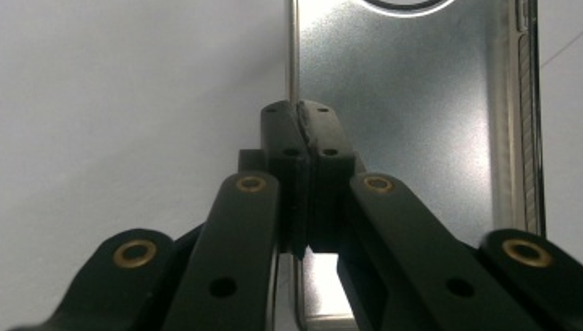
Estimate the distance between the camera and the point at x=28, y=101. About 13.5 centimetres.
Estimate the distance between the camera and the point at x=67, y=247. About 12.4 centimetres.
Estimate the distance between the camera and the point at x=348, y=325. About 12.2 centimetres.
